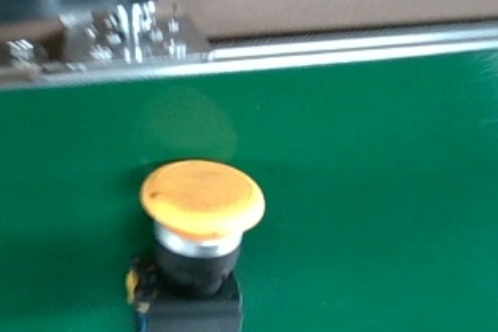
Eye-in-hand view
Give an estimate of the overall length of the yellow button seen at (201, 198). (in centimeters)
close to 4.1 centimeters

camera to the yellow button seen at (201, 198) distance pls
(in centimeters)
Depth: 20.1 centimeters.

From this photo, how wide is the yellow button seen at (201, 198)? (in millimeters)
Roughly 28 millimeters.

